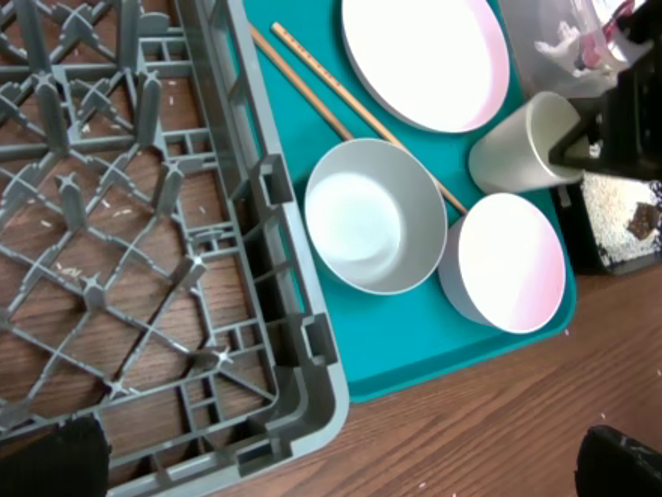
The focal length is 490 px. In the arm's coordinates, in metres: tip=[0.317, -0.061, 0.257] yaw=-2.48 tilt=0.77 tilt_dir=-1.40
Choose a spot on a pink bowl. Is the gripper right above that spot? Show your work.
Pink bowl: at (503, 261)
Where the gripper would land: (176, 392)
Offset right in the image ≈ 0.283 m
Offset up in the image ≈ 0.119 m
Image right, in the arm's axes = (cos(yaw), sin(yaw)) = (cos(-2.48), sin(-2.48)) = (-0.789, -0.614)
Image up, in the arm's axes = (-sin(yaw), cos(yaw)) = (0.614, -0.789)
Move = offset right · image right + offset up · image up = 0.283 · (-0.789, -0.614) + 0.119 · (0.614, -0.789) = (-0.150, -0.268) m
Target = tip + move = (0.317, -0.061) + (-0.150, -0.268) = (0.167, -0.329) m
Distance to move = √((-0.150)² + (-0.268)²) = 0.307 m
Lined up (within 0.02 m)? 0.307 ≥ 0.02, so no
